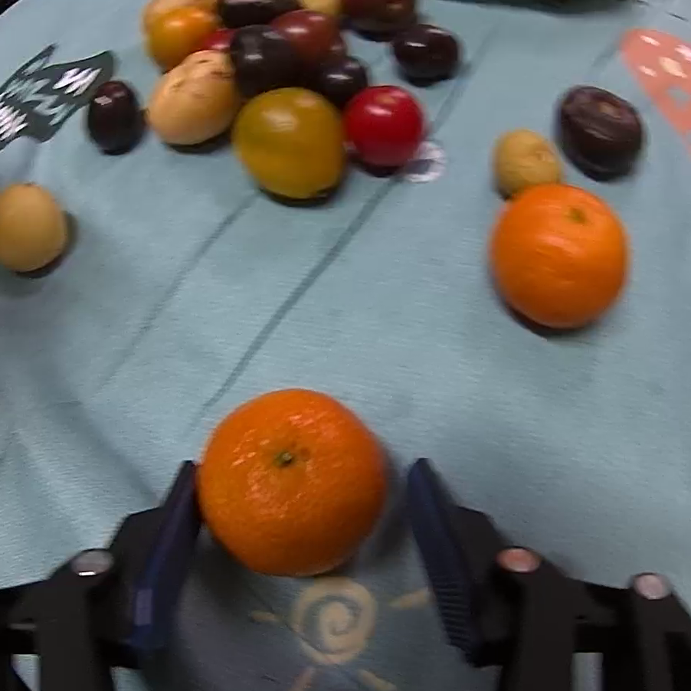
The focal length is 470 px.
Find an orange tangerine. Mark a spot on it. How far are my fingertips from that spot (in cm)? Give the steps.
Where the fingertips would meet: pixel (312, 482), depth ≈ 12.9 cm
Orange tangerine: pixel (291, 479), depth ≈ 9.5 cm
Ahead = object depth - fingertip depth = 9.5 - 12.9 = -3.4 cm
Right of the fingertips ≈ -0.5 cm
Down from the fingertips ≈ -1.0 cm
Total distance = √(ahead² + right² + down²) = √((-3.4)² + (-0.5)² + (-1.0)²) = 3.6 cm
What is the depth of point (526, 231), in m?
0.116
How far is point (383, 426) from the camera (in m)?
0.128
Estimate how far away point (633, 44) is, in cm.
17.4
